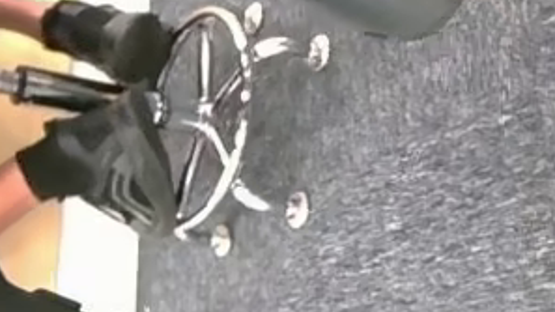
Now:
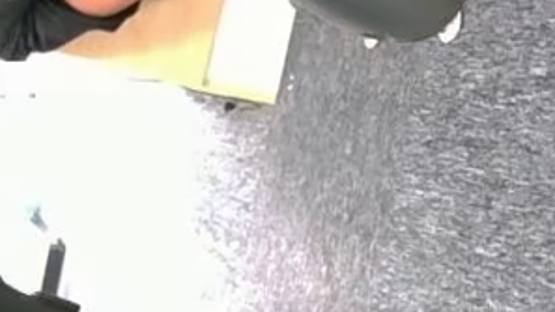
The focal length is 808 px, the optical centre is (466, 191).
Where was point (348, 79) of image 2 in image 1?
[207, 293]
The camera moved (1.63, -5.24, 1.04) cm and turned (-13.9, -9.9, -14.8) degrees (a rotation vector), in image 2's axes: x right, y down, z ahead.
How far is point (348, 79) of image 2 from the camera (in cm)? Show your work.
Match in image 1: (207, 293)
Lens distortion: small
With the camera's turn undone = (207, 293) rotated by (13.9, 9.9, 14.8) degrees = (360, 48)
Disparity in y = 48 − 79 = -31 px
Pixels from centre = 48 − 191 = -143 px
Depth = (focal length × move down − pixels from centre × move ahead) / disparity = (808 × (-5.24) − (-143) × 1.04) / (-31) = (-4233.92 − (-148.72)) / (-31) = -4085.2 / (-31) = 131.8 cm
